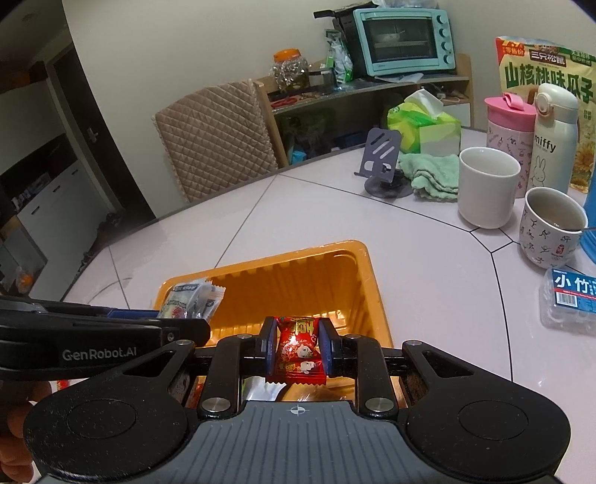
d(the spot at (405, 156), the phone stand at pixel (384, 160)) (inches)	2.5
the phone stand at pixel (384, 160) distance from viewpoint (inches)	14.8
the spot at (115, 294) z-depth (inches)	16.1
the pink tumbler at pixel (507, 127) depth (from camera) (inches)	10.7
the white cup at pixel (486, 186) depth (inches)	10.1
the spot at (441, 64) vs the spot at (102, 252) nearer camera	spot at (102, 252)
